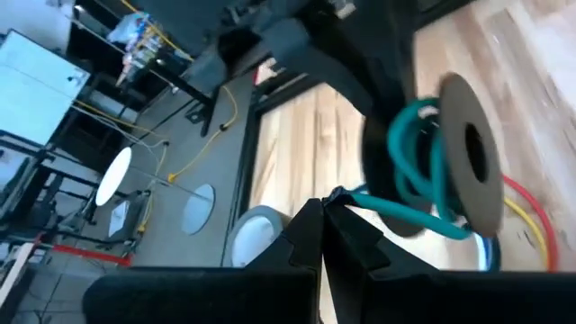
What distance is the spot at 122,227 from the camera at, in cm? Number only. 283.8
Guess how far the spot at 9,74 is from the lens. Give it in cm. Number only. 344.2
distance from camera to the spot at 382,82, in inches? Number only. 5.2
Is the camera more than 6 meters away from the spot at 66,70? nope
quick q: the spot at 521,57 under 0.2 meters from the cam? nope
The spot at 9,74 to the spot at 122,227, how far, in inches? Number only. 97.6
